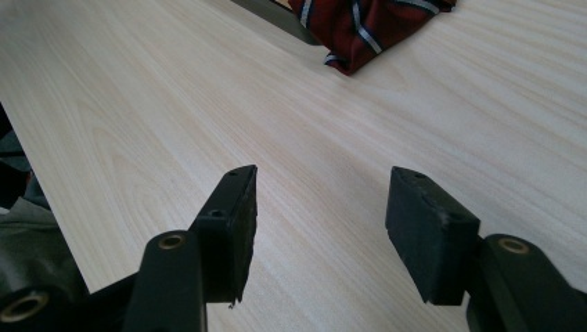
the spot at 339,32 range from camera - 17.0 cm.
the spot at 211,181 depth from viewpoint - 20.1 cm.
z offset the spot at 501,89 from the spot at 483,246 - 9.1 cm.
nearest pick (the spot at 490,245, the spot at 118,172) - The spot at 490,245.
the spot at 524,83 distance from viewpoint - 15.6 cm.
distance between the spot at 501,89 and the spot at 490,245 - 12.9 cm.
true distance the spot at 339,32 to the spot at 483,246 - 13.9 cm.
